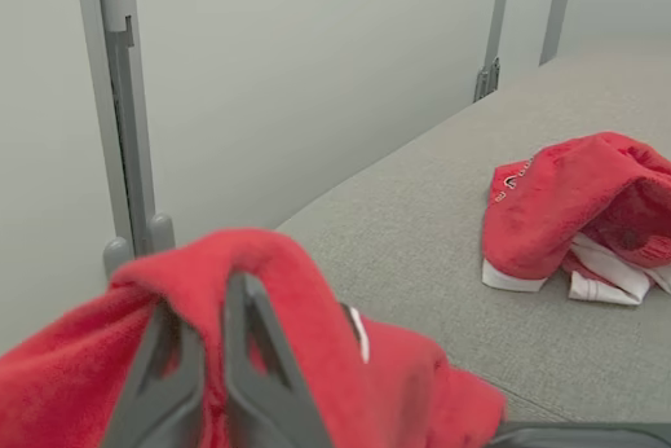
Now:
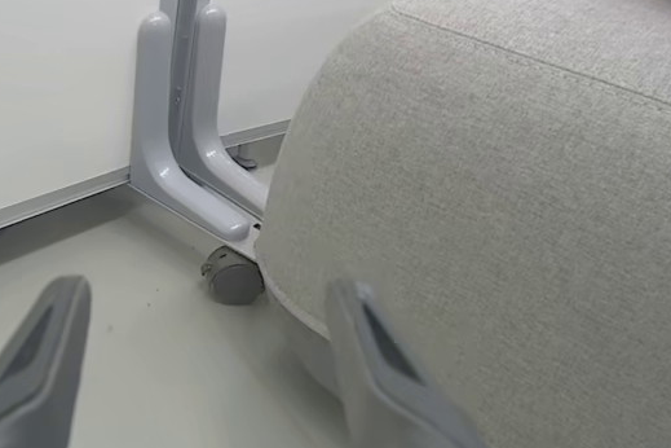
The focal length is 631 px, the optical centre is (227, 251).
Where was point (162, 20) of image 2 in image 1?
[120, 242]
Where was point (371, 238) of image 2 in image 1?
hidden
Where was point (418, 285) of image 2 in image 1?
out of view
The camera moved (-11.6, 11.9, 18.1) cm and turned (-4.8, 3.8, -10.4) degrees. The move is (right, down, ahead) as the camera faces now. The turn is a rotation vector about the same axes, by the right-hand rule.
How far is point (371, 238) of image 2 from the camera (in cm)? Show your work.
Match in image 1: hidden, so can't triangulate
Depth: about 39.9 cm
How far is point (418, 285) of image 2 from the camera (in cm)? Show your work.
Match in image 1: out of view, so can't triangulate
Depth: about 38.2 cm
